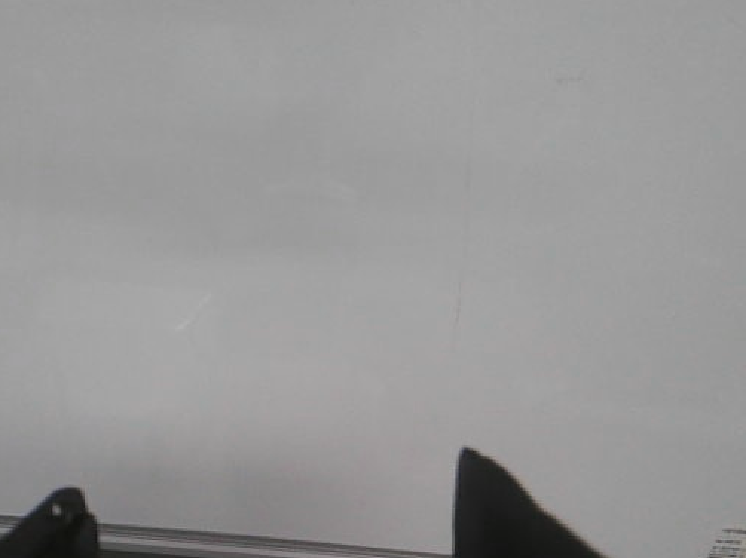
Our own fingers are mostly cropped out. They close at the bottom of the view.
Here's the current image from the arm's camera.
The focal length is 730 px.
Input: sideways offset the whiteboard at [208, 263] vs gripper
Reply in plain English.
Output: From here, 2.8 cm left.
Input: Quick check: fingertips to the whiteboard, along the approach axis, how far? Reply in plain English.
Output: 19.5 cm along the approach axis.
